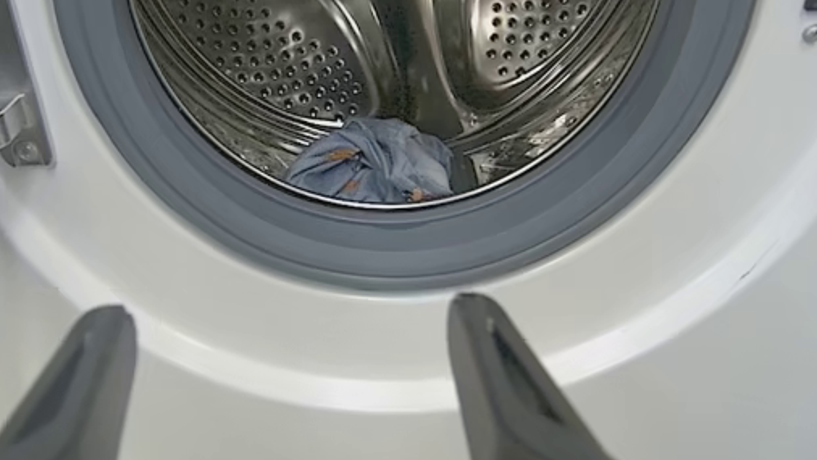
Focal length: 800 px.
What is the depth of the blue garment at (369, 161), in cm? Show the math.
Actual span: about 10.7 cm
Opposite edges: (296, 161), (451, 161)
Apparent span = 451 - 296 = 155 px
Depth = focal length * actual span / apparent span = 800 * 10.7 / 155 = 55.2 cm
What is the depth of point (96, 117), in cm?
38.4
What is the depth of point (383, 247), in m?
0.423
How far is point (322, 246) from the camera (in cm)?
41.9
